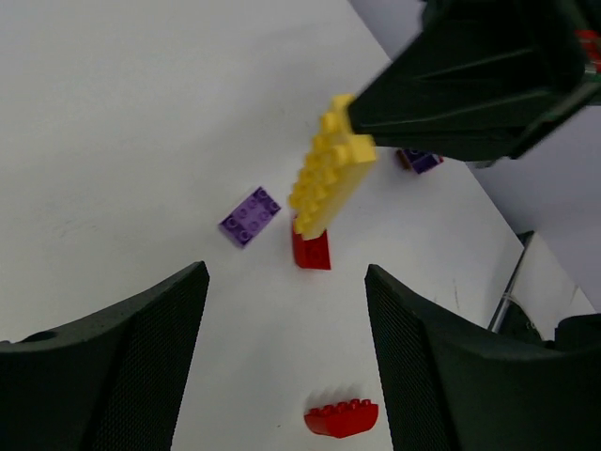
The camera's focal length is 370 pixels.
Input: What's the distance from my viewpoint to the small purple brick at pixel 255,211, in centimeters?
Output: 35.4 centimeters
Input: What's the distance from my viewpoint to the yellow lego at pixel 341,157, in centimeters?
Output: 14.2 centimeters
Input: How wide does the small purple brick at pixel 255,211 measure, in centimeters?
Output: 3.1 centimeters
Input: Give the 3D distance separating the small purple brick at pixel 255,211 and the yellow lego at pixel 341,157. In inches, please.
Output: 8.7 inches
